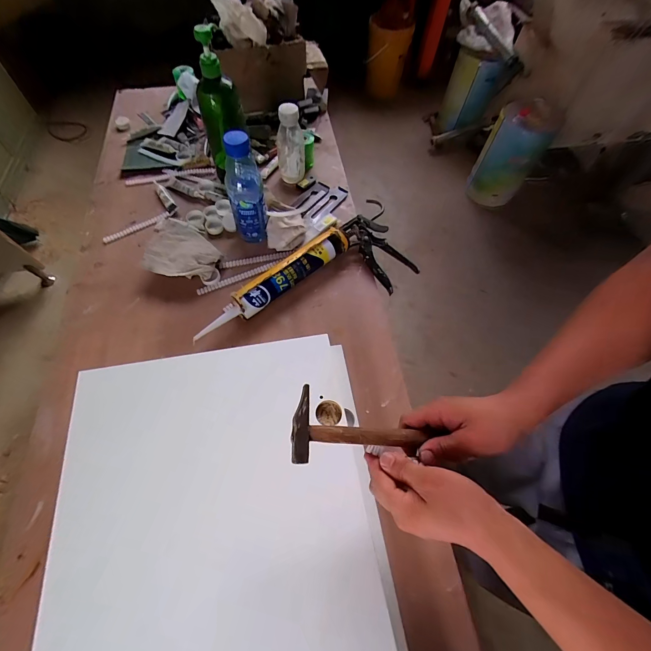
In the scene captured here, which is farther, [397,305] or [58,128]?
[58,128]

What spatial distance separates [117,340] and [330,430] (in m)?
0.42

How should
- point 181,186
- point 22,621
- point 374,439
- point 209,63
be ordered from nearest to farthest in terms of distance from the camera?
point 374,439 → point 22,621 → point 209,63 → point 181,186

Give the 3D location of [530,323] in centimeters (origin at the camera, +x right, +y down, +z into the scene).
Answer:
(101.4, -0.3, 160.3)

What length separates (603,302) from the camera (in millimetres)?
320

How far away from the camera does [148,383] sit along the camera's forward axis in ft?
1.40

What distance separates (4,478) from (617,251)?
2815mm

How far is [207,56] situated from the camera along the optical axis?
542mm

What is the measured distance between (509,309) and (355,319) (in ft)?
4.76

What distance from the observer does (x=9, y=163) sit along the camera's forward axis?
5.184 feet

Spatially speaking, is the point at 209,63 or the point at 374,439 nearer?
the point at 374,439

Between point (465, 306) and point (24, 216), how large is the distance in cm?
226.8

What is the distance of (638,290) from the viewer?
12.16 inches

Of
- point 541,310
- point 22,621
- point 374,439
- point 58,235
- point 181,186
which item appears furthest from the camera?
point 541,310

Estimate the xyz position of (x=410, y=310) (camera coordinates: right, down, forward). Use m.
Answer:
(0.417, -0.068, 1.568)

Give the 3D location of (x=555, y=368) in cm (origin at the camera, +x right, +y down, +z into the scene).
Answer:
(23.4, 4.5, 32.9)

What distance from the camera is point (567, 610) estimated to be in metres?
0.22

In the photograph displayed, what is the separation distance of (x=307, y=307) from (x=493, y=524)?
410 millimetres

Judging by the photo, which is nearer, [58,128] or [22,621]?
[22,621]

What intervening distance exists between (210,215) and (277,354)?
0.38 meters

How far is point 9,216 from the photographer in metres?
1.59

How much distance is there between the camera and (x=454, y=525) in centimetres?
26.1

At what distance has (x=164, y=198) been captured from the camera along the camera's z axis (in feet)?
2.22
